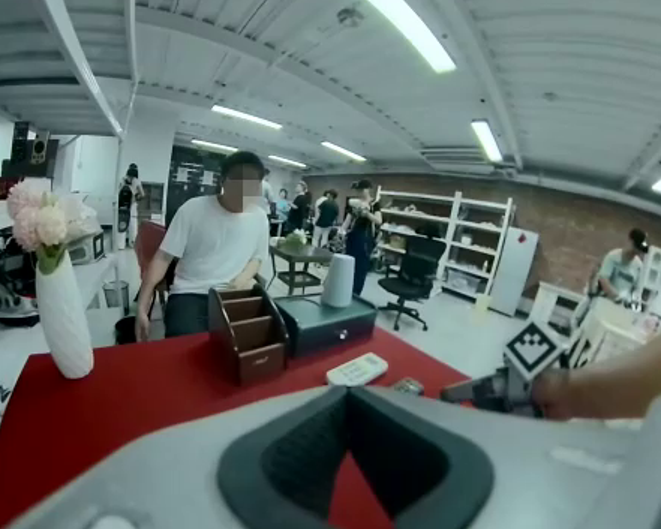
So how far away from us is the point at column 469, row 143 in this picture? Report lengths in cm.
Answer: I'd estimate 338.2 cm.
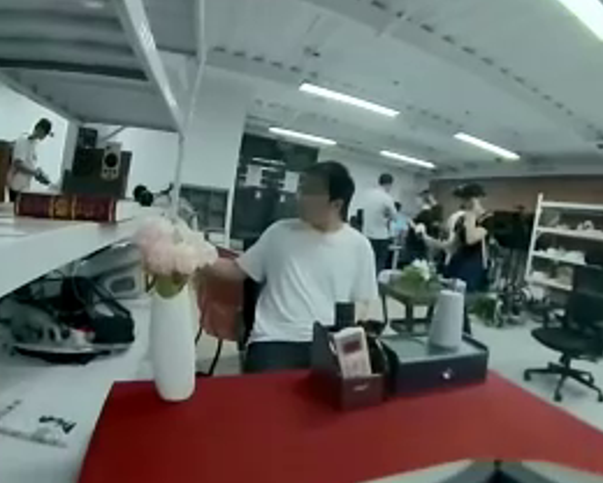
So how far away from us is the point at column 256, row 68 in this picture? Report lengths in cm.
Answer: I'd estimate 454.5 cm.
